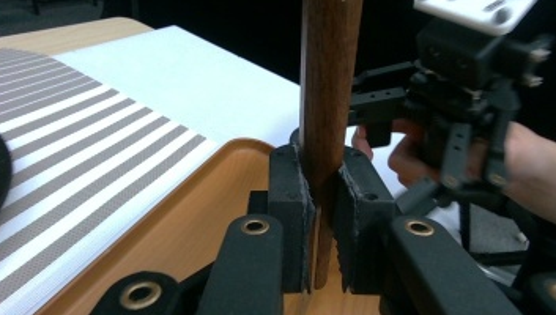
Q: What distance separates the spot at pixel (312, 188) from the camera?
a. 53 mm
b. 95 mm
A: b. 95 mm
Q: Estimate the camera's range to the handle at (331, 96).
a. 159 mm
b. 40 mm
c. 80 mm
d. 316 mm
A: c. 80 mm
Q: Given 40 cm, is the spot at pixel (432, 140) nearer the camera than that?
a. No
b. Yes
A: b. Yes
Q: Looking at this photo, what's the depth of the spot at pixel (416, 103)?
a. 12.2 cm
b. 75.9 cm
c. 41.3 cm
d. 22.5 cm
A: d. 22.5 cm
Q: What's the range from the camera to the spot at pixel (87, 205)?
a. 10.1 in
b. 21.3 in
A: a. 10.1 in
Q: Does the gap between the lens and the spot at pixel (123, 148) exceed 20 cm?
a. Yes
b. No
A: a. Yes
